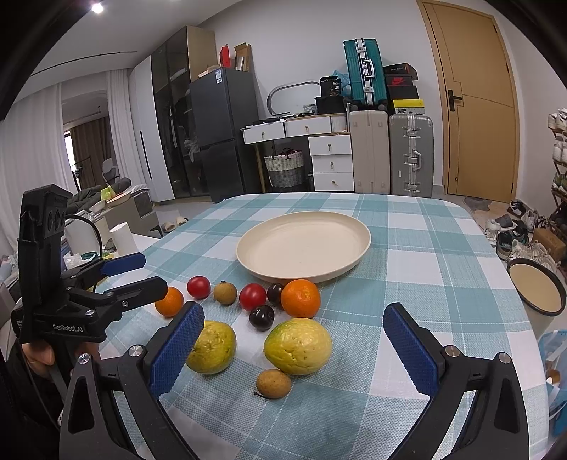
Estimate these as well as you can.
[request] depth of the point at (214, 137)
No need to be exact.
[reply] 77 in
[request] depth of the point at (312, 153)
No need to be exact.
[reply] 71 in
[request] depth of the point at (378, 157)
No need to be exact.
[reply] 63 in
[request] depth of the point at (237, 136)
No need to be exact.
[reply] 75 in
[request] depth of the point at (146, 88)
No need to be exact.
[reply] 79 in
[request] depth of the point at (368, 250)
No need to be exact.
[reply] 13 in
